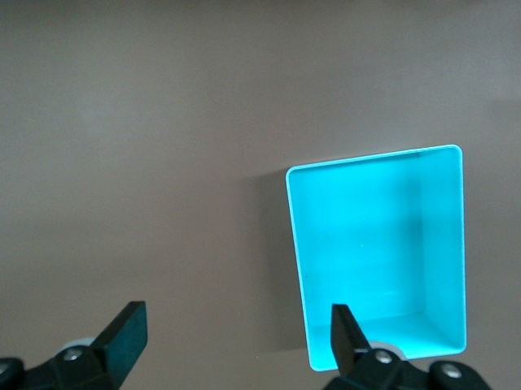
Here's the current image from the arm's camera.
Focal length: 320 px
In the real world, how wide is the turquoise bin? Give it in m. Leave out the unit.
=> 0.257
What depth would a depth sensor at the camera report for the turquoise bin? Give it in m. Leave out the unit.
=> 0.541
